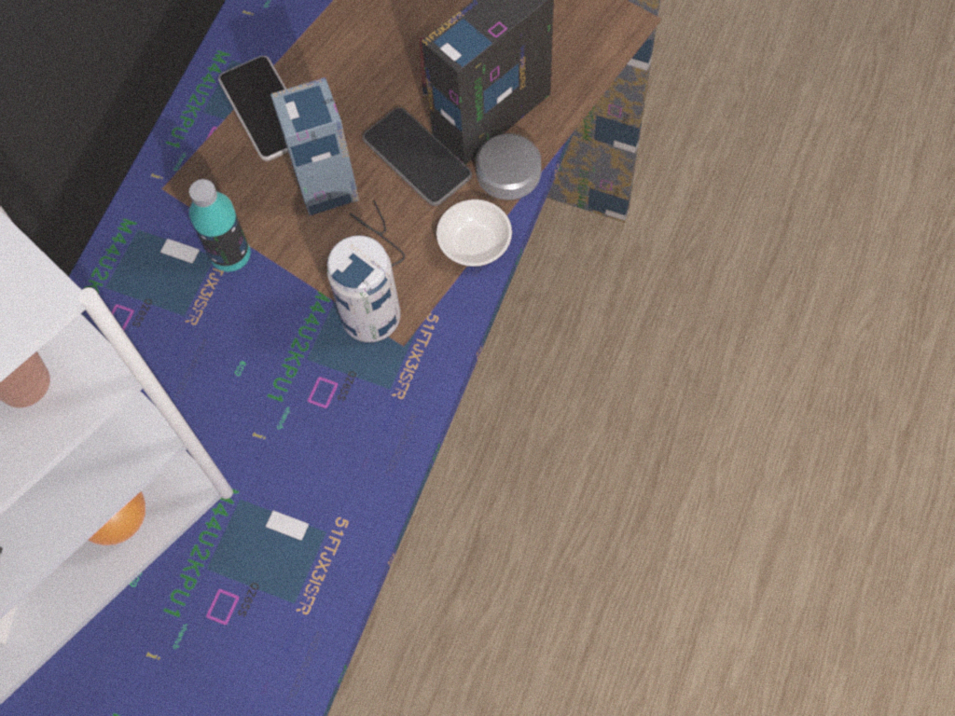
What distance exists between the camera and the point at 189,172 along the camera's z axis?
1.735 meters

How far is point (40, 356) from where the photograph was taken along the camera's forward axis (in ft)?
4.053

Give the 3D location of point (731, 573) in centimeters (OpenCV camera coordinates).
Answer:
(47.8, 40.6, 243.8)

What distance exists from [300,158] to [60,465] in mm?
469

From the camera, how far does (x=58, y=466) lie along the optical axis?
4.521ft

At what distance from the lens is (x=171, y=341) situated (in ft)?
5.377

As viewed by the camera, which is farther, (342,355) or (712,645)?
(712,645)

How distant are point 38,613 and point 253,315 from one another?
44.1 cm

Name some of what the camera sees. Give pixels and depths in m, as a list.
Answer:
- phone [417,157]: 1.724 m
- bowl [474,232]: 1.681 m

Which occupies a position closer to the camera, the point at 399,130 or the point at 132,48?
the point at 399,130

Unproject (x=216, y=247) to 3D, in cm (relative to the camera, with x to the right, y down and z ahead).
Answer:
(-32.4, -13.8, 161.4)

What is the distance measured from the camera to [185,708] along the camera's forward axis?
1.460m

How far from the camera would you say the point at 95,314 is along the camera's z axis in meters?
1.076

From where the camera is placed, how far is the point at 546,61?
168.7 centimetres

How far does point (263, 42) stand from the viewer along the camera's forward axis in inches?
71.49

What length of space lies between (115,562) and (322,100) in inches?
23.52

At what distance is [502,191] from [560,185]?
3.413ft

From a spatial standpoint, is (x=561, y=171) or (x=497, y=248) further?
(x=561, y=171)
